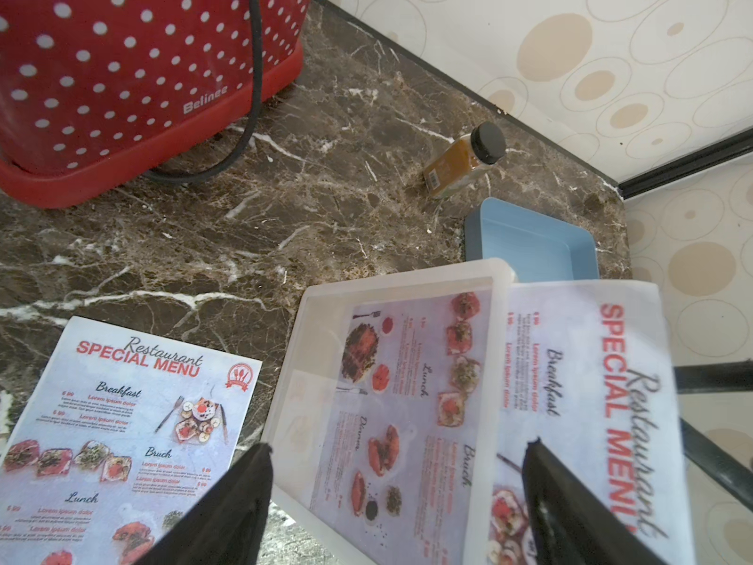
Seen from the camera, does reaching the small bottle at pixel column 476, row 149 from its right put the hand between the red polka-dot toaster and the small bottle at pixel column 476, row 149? No.
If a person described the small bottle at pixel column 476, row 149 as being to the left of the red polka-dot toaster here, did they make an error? Yes.
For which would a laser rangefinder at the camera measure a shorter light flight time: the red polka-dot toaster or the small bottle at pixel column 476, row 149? The red polka-dot toaster.
